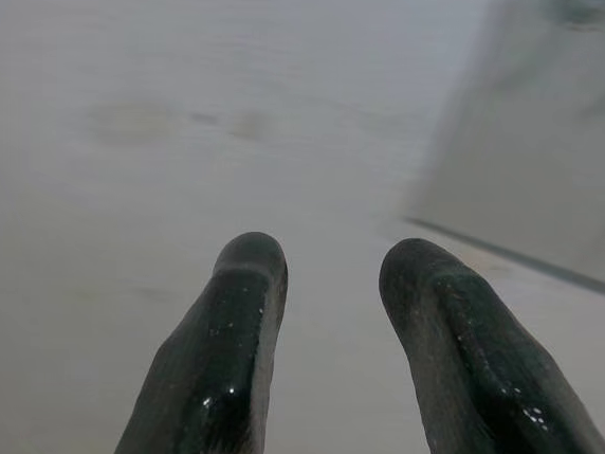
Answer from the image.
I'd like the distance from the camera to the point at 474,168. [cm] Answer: approximately 30.4 cm
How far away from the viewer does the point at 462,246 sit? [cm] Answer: approximately 32.8 cm
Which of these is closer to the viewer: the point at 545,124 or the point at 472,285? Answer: the point at 472,285
